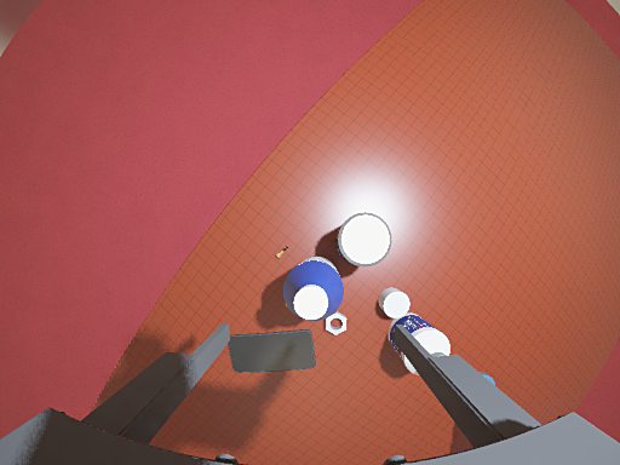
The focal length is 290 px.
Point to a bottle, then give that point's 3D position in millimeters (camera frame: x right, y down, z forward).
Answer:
[311, 294], at (2, 55, 250)

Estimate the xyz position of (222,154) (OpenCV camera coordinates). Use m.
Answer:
(-0.432, -0.384, 1.345)

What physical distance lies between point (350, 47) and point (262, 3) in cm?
66.6

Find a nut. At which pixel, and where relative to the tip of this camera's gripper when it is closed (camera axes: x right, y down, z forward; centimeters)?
(340,327), offset (4.8, 9.2, 28.1)

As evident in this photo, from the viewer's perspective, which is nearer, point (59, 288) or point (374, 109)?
point (374, 109)

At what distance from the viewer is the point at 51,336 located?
4.469 feet

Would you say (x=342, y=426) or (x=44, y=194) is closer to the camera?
(x=342, y=426)

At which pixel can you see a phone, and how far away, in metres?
(273,351), 0.451 metres

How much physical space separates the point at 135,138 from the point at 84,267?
82.5 cm

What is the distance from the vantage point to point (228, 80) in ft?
4.474

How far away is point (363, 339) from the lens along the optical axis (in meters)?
0.453

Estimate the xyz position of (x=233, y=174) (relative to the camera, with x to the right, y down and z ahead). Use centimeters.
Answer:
(-36.9, -27.6, 133.8)

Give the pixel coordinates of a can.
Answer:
(363,239)

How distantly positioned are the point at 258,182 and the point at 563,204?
621mm

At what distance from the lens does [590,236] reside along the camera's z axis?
436mm

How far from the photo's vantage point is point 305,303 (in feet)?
0.821

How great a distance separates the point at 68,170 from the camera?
1399 mm

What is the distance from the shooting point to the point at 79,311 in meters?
1.355

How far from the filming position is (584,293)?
0.431 m

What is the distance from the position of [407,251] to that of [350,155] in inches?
7.25

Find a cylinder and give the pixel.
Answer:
[394,303]

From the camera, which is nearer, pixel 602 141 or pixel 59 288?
pixel 602 141
